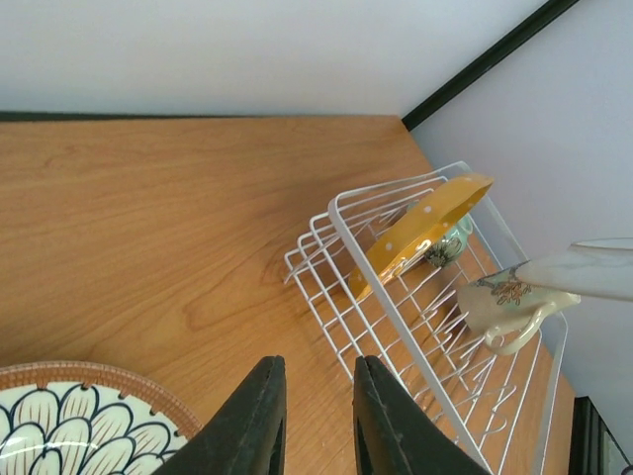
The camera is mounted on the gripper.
The cream mug at pixel [501, 304] lies roughly 17 in from the fingertips.
The yellow plate at pixel [427, 222] is located 11 in from the end effector's fingertips.
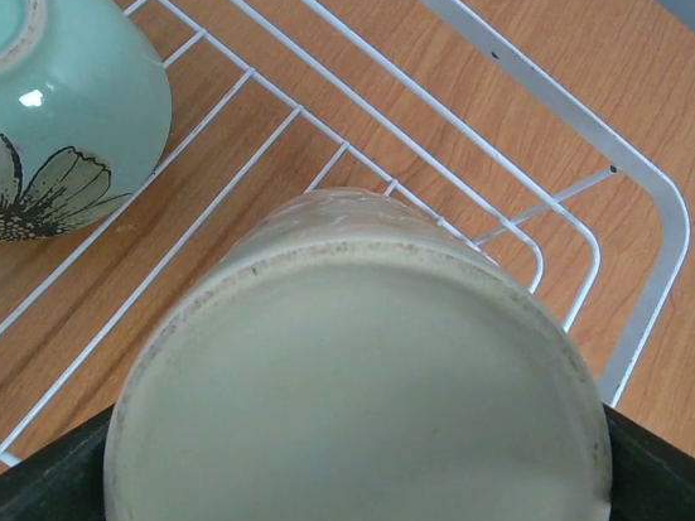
The dish rack at pixel [626, 160] lies roughly 6 in from the fingertips.
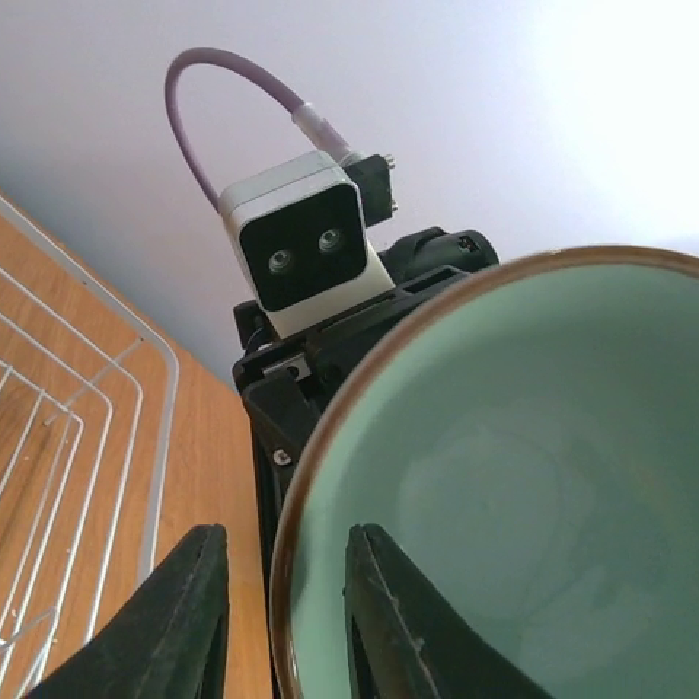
The white dish rack at pixel [58, 443] lies roughly 16 in from the fingertips.
